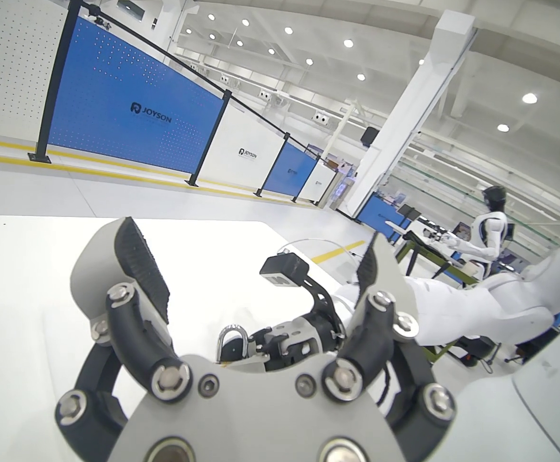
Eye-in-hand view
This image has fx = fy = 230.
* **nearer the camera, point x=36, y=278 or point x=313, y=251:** point x=36, y=278
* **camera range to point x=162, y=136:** 2.11 m
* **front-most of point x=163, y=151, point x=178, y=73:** point x=178, y=73
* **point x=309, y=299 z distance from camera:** 0.62 m
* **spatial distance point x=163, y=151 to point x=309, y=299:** 2.26 m
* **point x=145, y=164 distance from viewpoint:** 2.16 m
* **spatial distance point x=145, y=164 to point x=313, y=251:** 2.11 m
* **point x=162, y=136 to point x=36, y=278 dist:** 2.24 m
